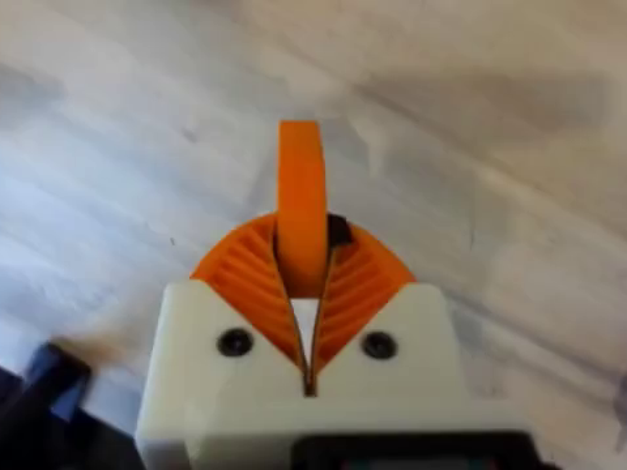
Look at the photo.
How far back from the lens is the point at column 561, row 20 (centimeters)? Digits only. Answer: 29.3
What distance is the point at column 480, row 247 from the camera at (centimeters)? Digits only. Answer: 33.5
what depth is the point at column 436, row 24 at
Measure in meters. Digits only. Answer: 0.297
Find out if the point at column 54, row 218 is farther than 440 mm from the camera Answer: No.
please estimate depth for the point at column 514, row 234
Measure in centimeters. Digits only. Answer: 33.2
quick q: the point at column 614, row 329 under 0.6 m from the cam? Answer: Yes.
